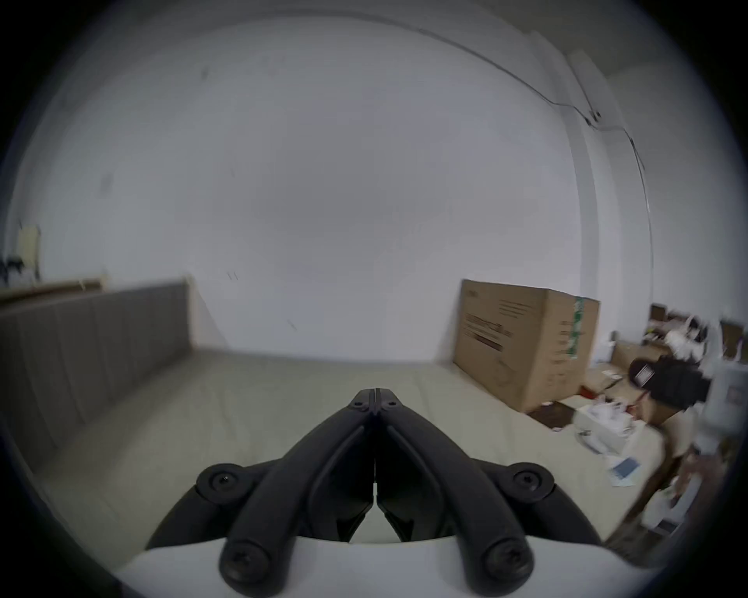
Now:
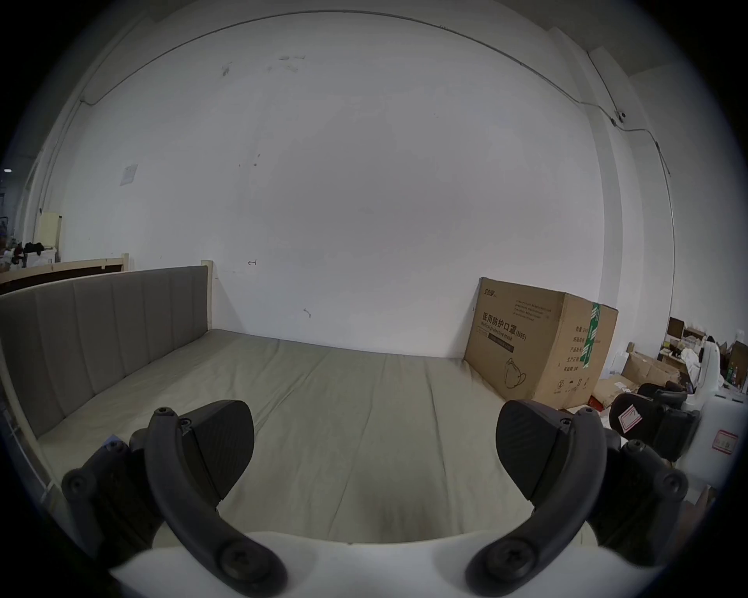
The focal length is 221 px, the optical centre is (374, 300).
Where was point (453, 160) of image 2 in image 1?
[431, 166]
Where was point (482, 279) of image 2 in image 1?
[463, 281]
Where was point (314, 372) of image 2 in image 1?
[304, 385]
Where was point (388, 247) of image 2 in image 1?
[370, 255]
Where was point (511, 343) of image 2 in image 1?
[498, 342]
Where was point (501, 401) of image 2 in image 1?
[495, 399]
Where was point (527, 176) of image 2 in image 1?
[504, 178]
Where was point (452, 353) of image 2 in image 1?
[439, 357]
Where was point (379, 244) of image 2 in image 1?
[361, 252]
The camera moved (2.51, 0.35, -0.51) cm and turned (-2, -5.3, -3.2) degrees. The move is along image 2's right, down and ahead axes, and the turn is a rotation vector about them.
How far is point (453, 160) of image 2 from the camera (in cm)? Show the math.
Same point in image 1: (431, 166)
Lens distortion: too large to triangulate
Depth by eye ≈ 105.0 cm
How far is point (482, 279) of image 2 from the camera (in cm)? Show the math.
Same point in image 1: (463, 281)
Lens distortion: too large to triangulate
Depth by eye ≈ 118.1 cm
